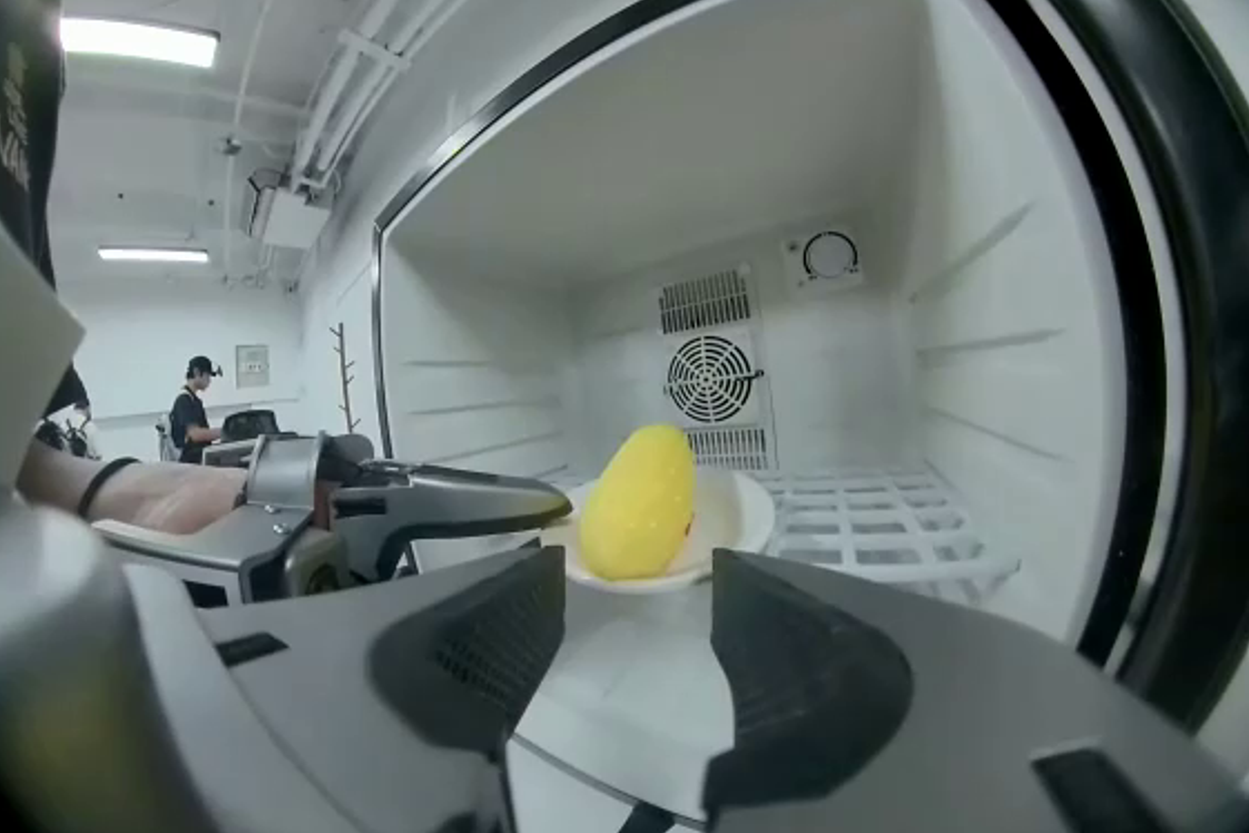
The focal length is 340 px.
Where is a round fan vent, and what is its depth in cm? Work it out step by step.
Pixel: (711, 377)
Edge pixels: (678, 348), (739, 409)
Apparent span = sqrt((739 - 678)^2 + (409 - 348)^2) = 86 px
Actual span ≈ 8.3 cm
Distance = focal length * actual span / apparent span = 340 * 8.3 / 86 = 32.8 cm
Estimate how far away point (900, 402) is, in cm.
23.2
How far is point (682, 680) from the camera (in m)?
0.23
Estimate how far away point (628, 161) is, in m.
0.19
